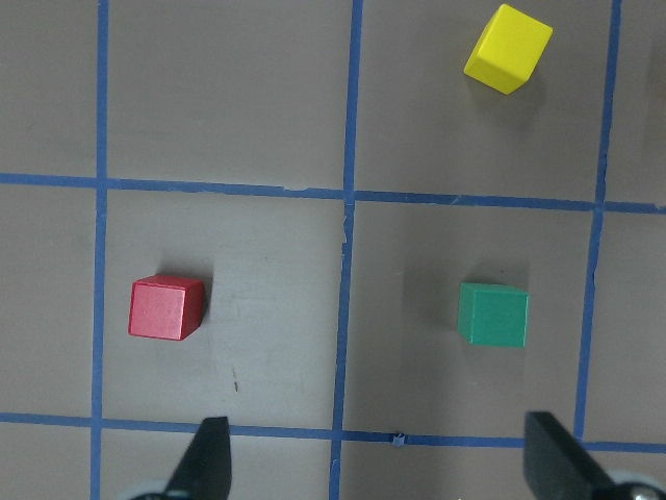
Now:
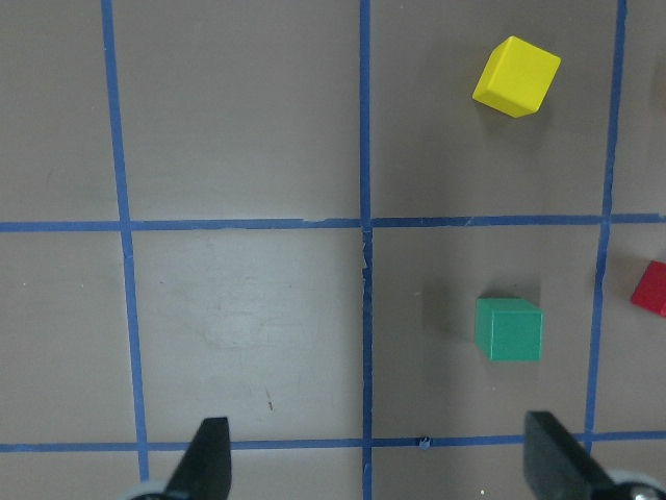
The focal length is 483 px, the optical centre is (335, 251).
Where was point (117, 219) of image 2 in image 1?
[93, 175]
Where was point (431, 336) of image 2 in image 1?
[411, 321]
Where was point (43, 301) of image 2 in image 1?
[9, 256]
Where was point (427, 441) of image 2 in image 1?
[401, 437]
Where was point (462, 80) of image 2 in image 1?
[453, 55]
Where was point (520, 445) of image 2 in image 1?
[502, 448]
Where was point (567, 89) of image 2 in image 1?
[560, 70]
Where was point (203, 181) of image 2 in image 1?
[184, 142]
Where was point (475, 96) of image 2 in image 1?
[466, 70]
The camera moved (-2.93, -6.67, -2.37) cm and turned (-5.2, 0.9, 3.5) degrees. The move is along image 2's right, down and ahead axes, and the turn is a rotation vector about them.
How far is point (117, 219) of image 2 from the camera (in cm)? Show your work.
Same point in image 1: (93, 175)
Lens distortion: small
Corrected for the turn = (93, 175) rotated by (5.2, -0.9, -3.5) degrees = (73, 144)
Disparity in y = 144 - 219 = -75 px
Pixels from centre = 144 - 251 = -107 px
Depth = (focal length * move down - pixels from centre * move ahead) / disparity = (483 * (-6.67) - (-107) * (-2.37)) / (-75) = (-3221.61 - 253.59) / (-75) = -3475.2 / (-75) = 46.3 cm
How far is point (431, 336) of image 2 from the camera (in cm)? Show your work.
Same point in image 1: (411, 321)
Lens distortion: small
Corrected for the turn = (411, 321) rotated by (5.2, -0.9, -3.5) degrees = (405, 272)
Disparity in y = 272 - 336 = -64 px
Pixels from centre = 272 - 251 = 21 px
Depth = (focal length * move down - pixels from centre * move ahead) / disparity = (483 * (-6.67) - 21 * (-2.37)) / (-64) = (-3221.61 - (-49.77)) / (-64) = -3171.84 / (-64) = 49.6 cm
